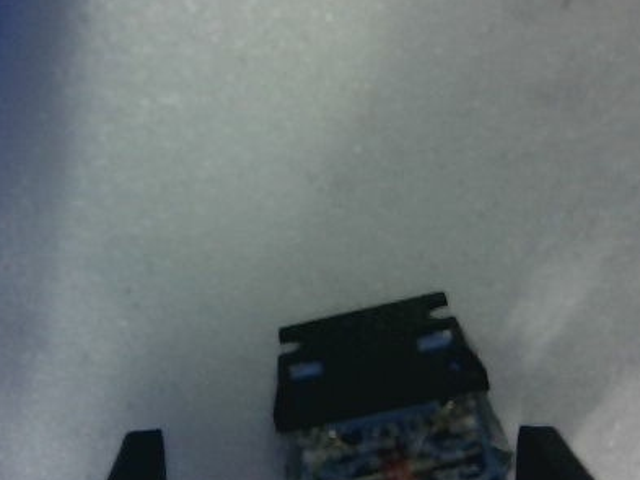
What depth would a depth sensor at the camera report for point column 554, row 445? Roughly 0.145 metres
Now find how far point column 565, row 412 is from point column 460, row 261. Roughly 0.043 metres
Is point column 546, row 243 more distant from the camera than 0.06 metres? Yes
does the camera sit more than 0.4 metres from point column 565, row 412 No
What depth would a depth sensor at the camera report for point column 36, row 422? Roughly 0.153 metres
